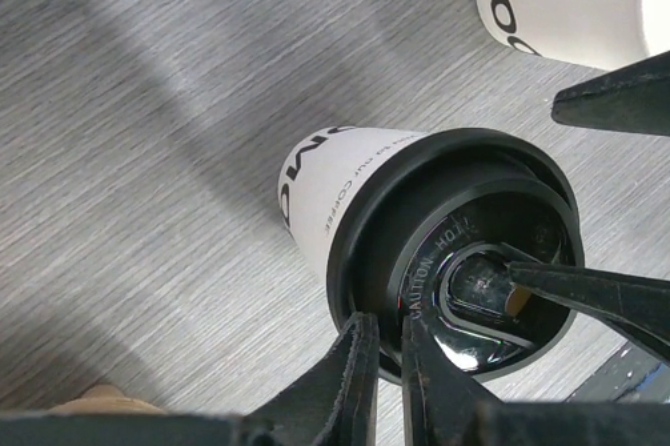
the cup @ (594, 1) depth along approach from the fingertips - 11 cm.
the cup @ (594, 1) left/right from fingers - Right 8 cm.
